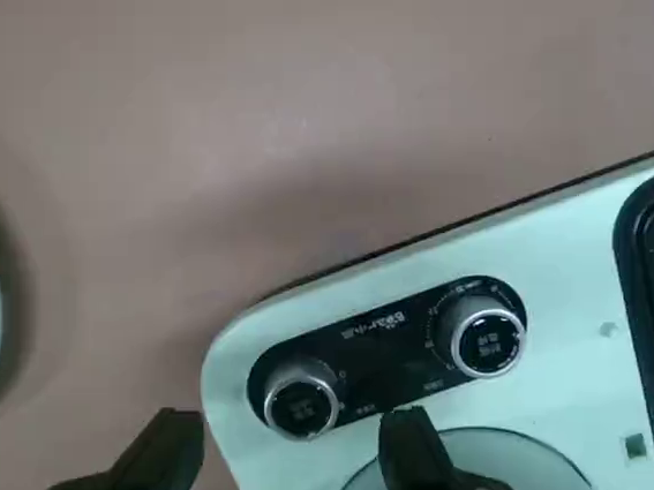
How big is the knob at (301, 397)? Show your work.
True size ≈ 3.5 cm
Endpoints: (301, 359), (301, 438)
Apparent size = 438 − 359 = 79 px
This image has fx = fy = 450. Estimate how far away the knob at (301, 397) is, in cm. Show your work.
Depth = focal length × true size ÷ apparent size = 450 × 3.5 ÷ 79 = 19.9 cm
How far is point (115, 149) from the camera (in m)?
0.24
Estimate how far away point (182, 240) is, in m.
0.25
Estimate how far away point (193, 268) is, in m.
0.25
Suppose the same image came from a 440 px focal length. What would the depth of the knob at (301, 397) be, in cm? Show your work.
Depth = focal length × true size ÷ apparent size = 440 × 3.5 ÷ 79 = 19.5 cm
